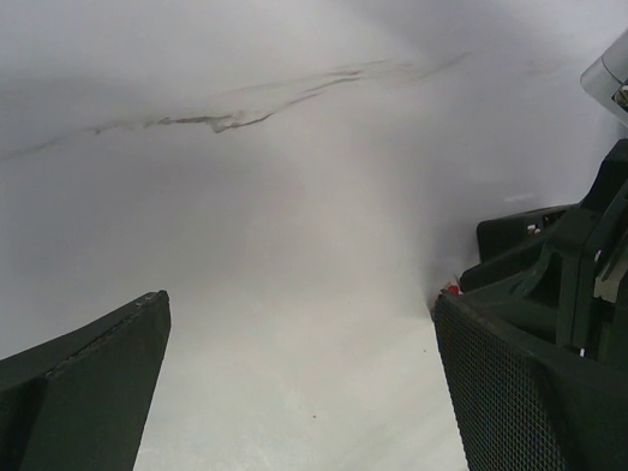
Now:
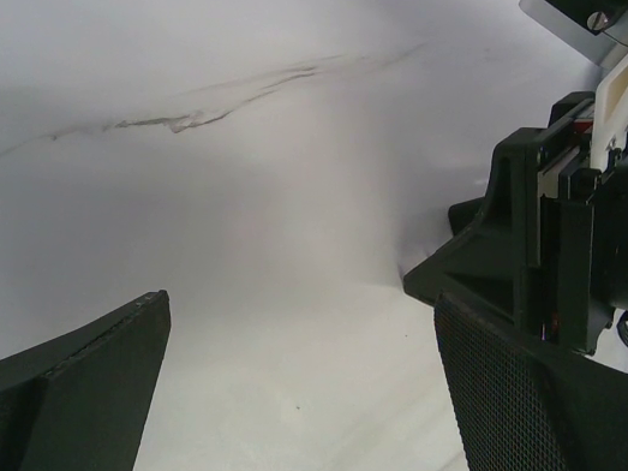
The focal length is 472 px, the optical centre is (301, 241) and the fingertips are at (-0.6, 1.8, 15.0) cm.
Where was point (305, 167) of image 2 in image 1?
[340, 174]
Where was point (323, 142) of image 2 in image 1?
[361, 150]
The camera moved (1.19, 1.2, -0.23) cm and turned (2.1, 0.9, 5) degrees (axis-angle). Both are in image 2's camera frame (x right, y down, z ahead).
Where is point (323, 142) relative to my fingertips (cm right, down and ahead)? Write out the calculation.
Same point in image 1: (361, 150)
Lens distortion: small
With the camera's turn undone = (361, 150) rotated by (-2.1, -0.9, -5) degrees = (346, 163)
Disparity in x = 346 - 323 = 23 px
Pixels from centre = 346 - 301 = 45 px
Depth = (focal length * move right - pixels from centre * move ahead) / disparity = (472 * 1.19 - 45 * (-0.23)) / 23 = (561.68 - (-10.35)) / 23 = 572.03 / 23 = 24.9 cm
Right of the camera = (x - centre x) * depth / focal length = (323 - 301) * 24.9 / 472 = 1.2 cm
Down from the camera = (y - centre y) * depth / focal length = (142 - 241) * 24.9 / 472 = -5.2 cm
Offset = (right, down, depth) - fingertips = (1.2, -5.2, 24.9) - (-0.6, 1.8, 15.0) = (1.8, -7.0, 9.9) cm
Would the fingertips close on that exact spot? no
